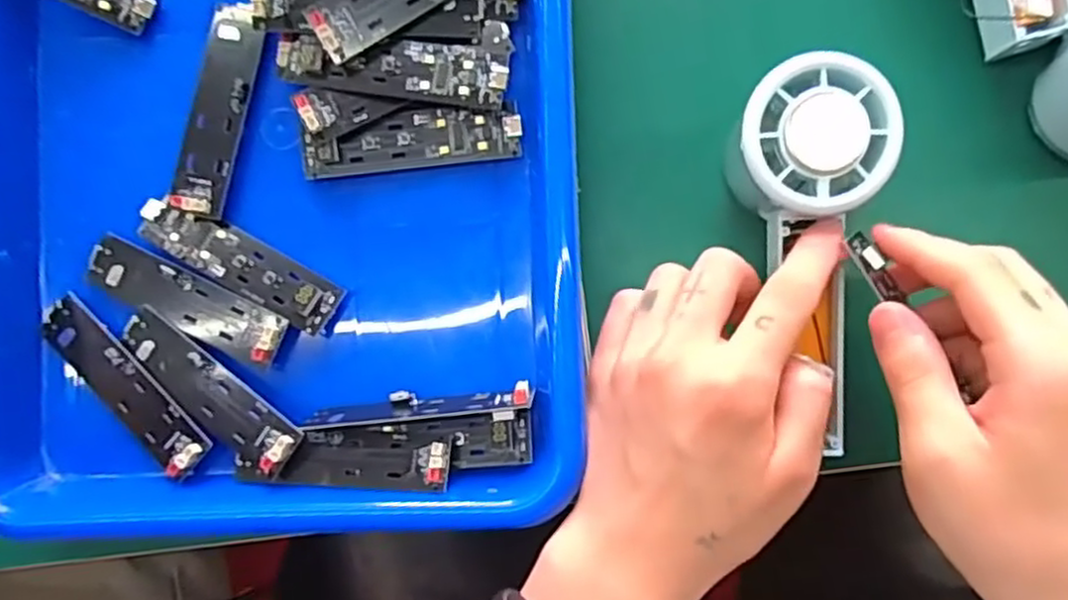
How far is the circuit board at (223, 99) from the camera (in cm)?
31.0
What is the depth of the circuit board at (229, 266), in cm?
30.5
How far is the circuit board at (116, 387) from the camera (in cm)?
30.5
